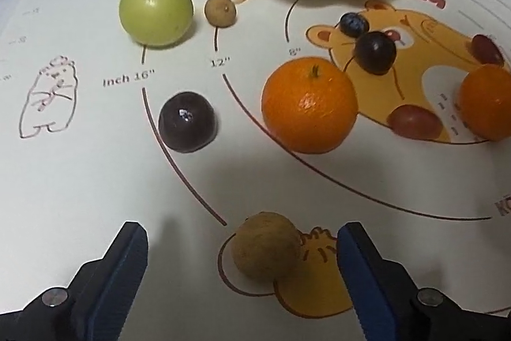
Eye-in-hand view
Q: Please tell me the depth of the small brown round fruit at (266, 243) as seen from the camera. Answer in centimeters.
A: 12.7cm
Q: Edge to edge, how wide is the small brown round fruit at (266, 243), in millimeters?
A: 27mm
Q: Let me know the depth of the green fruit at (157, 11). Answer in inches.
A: 8.0in
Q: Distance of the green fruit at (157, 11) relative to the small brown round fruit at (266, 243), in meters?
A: 0.152m
